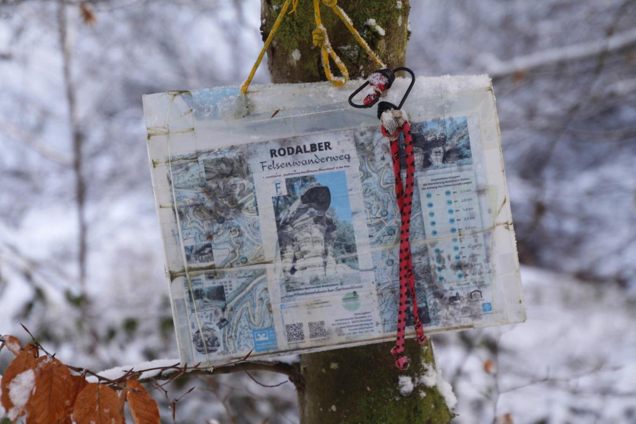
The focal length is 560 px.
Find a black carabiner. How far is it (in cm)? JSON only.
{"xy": [390, 105], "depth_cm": 49.7}
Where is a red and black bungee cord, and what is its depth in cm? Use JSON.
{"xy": [402, 197], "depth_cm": 50.7}
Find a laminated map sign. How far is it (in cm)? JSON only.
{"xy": [328, 216], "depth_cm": 51.8}
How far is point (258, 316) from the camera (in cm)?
52.0
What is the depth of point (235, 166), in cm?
51.7
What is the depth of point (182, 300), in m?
0.52
